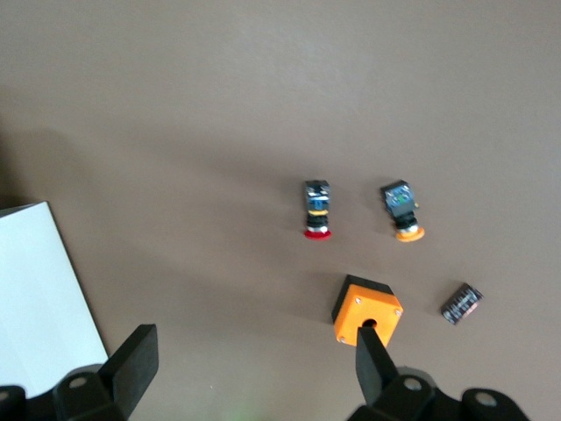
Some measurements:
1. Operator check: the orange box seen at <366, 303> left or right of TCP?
right
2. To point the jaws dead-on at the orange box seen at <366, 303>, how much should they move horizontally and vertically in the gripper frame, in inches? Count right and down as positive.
5.1, 3.9
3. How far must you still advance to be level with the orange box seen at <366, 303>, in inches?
11.4
